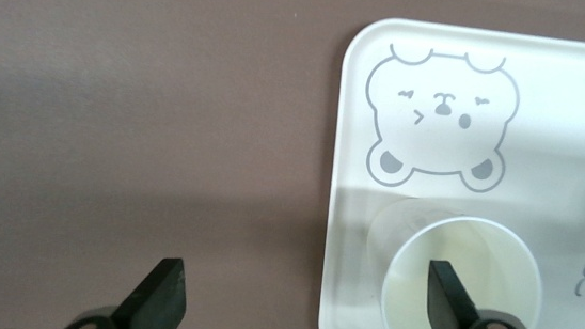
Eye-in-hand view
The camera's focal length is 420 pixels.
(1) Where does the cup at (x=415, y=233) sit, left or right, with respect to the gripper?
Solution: right
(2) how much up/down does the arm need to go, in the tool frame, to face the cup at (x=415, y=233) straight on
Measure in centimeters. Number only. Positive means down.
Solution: -1.4
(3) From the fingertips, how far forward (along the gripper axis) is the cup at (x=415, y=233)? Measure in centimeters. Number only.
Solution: 1.9
